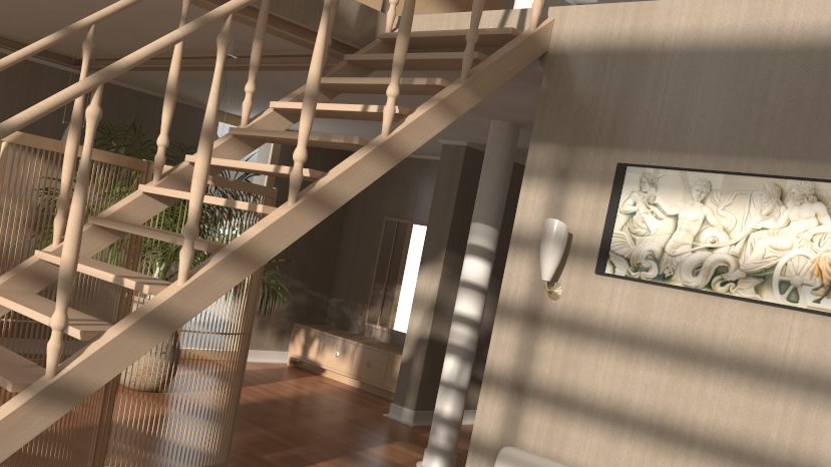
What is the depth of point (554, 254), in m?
3.92
